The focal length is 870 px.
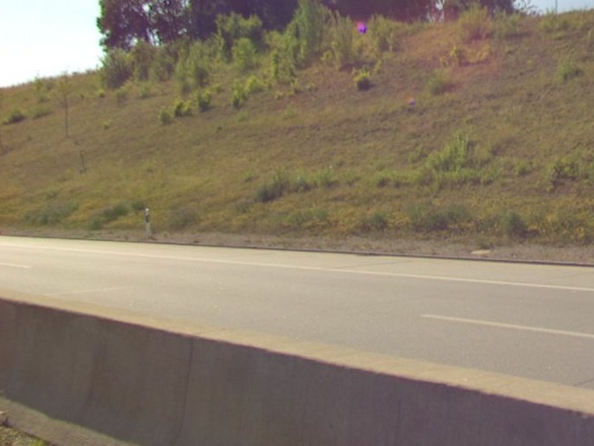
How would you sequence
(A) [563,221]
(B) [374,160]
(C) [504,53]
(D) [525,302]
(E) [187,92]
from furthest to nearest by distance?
(E) [187,92]
(C) [504,53]
(B) [374,160]
(A) [563,221]
(D) [525,302]

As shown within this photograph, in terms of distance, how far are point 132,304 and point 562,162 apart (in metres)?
15.5

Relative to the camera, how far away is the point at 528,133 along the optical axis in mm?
29150

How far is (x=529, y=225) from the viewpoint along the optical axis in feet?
71.8

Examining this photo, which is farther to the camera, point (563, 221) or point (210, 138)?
point (210, 138)

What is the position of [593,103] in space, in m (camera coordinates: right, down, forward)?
(10.44, -4.08, 29.37)

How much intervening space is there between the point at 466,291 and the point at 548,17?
33536mm

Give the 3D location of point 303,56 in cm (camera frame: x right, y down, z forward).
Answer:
(56, -1155, 6250)

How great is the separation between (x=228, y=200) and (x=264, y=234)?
620cm

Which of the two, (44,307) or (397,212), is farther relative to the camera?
(397,212)

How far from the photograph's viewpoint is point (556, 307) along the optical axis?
11.2 metres

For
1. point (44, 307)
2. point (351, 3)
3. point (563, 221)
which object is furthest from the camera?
point (351, 3)

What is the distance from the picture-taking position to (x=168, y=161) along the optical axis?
47.0m

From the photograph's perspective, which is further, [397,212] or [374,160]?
[374,160]

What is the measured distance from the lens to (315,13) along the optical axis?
63.8 meters

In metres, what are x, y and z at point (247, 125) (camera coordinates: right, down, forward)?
(-2.56, -5.22, 48.58)

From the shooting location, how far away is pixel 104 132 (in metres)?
65.1

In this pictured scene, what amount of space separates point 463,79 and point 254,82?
21455 mm

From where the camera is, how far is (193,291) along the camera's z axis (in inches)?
584

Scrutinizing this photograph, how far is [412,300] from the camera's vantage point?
12.6 metres

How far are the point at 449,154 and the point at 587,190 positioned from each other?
6915 mm

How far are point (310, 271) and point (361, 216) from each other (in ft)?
30.3

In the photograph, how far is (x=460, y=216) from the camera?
79.9ft
